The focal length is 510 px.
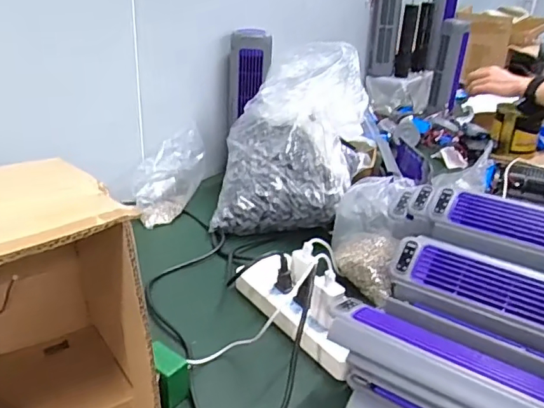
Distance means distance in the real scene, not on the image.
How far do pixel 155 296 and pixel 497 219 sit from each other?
0.467 metres

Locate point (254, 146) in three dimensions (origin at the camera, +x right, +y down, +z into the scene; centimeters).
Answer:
(-3.2, -10.5, 92.3)

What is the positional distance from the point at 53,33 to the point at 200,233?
0.453 metres

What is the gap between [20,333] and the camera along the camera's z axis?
611mm

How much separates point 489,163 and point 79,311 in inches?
34.57

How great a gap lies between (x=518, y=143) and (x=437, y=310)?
0.946 metres

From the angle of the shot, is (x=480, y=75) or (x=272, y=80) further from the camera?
(x=480, y=75)

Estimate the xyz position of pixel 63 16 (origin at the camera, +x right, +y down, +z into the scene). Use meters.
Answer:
(-0.380, -0.342, 0.919)

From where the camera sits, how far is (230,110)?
1.118m

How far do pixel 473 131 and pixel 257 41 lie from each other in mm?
720

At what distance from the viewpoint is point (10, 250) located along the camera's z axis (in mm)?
317

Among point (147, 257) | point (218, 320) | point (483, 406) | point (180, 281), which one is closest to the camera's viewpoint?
point (483, 406)

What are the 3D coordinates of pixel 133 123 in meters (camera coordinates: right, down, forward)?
(-0.261, -0.152, 0.954)

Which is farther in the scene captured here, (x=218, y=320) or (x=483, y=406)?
(x=218, y=320)

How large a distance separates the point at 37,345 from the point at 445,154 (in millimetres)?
1039

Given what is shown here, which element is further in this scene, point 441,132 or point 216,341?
point 441,132

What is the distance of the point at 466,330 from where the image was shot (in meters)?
0.513

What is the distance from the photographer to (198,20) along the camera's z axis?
157.7cm

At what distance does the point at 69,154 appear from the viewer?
3.073 ft

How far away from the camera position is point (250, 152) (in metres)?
0.920

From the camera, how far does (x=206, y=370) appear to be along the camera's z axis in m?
0.599

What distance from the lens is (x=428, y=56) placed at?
1.766 metres

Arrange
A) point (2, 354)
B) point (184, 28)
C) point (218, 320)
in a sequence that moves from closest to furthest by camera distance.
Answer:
1. point (2, 354)
2. point (218, 320)
3. point (184, 28)
